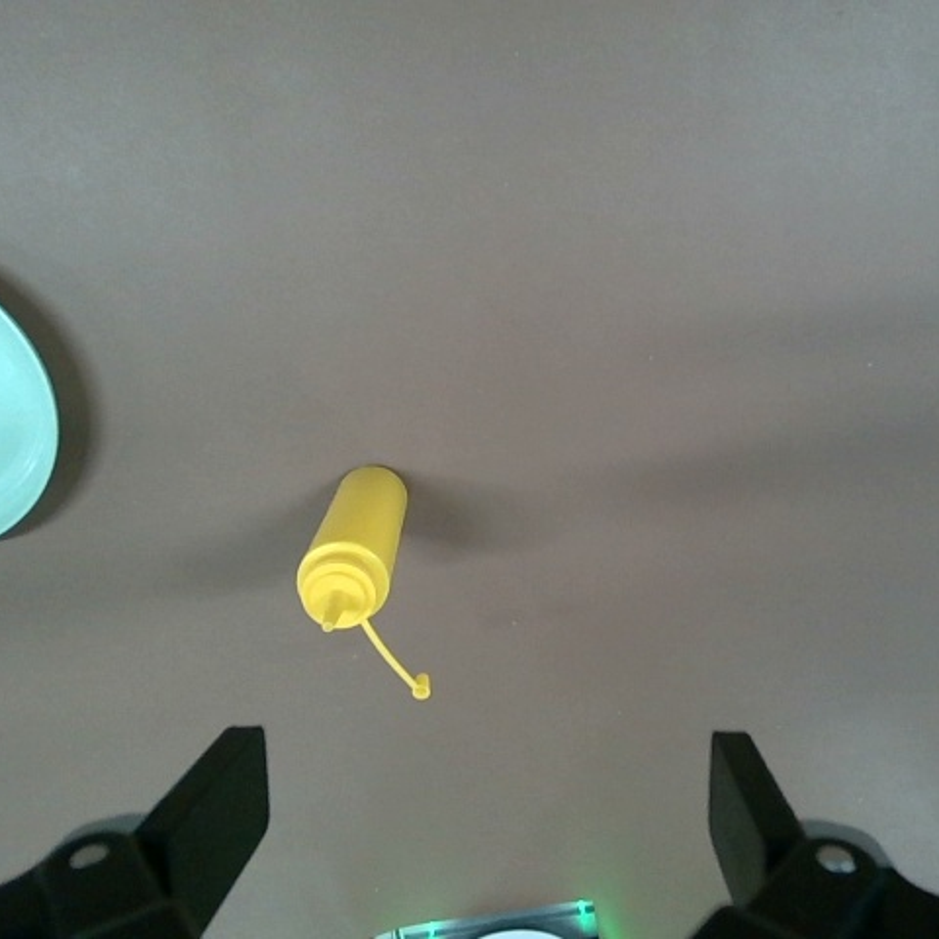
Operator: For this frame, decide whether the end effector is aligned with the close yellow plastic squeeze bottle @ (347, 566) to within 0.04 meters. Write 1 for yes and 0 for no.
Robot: 0
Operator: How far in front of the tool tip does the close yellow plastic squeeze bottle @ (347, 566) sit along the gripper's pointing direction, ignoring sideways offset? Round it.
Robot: 8 inches.
